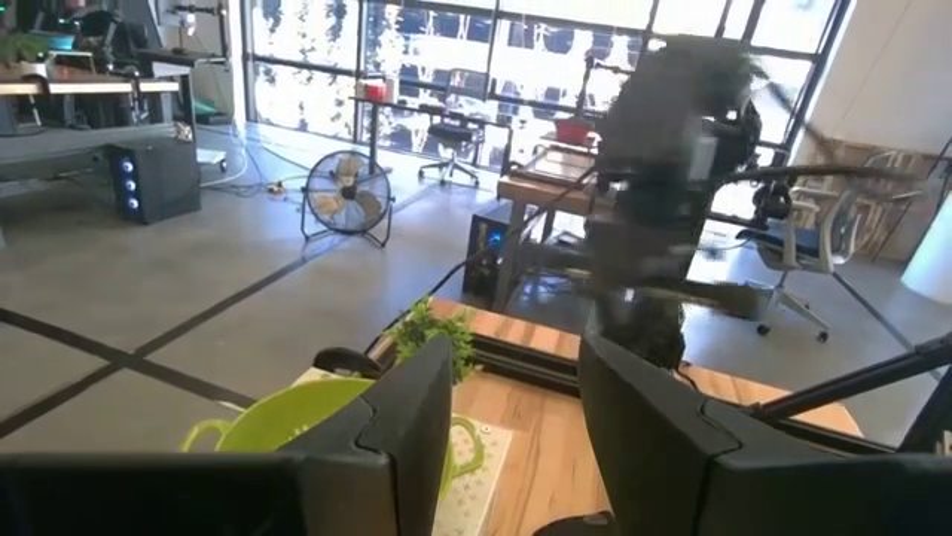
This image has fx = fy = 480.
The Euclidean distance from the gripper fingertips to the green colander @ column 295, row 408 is three hundred millimetres.
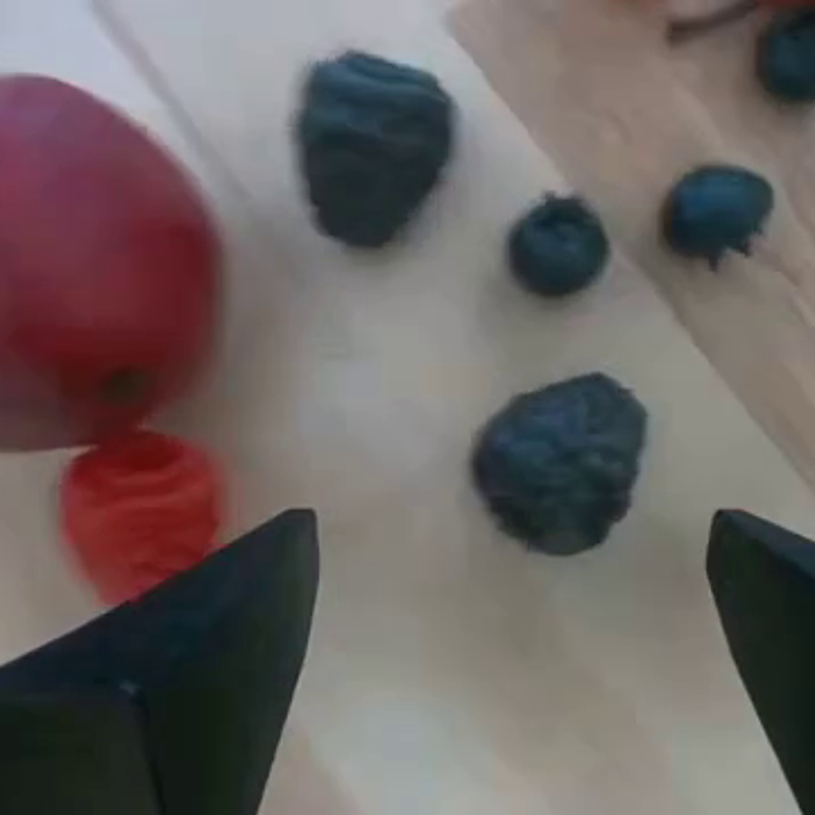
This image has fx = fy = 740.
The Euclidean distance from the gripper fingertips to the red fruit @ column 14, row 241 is seventy-six millimetres.
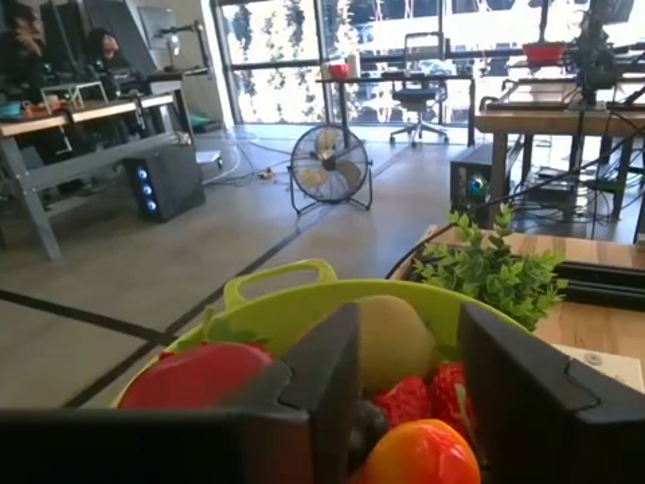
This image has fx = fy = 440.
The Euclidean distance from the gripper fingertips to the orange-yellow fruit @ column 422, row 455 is thirty-two millimetres.
